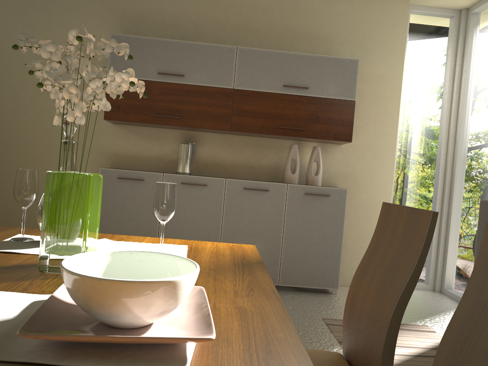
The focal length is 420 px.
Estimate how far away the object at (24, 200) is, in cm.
138.2
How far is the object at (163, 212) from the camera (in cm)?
133.7
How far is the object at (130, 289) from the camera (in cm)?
73.9
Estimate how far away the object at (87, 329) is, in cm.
73.9
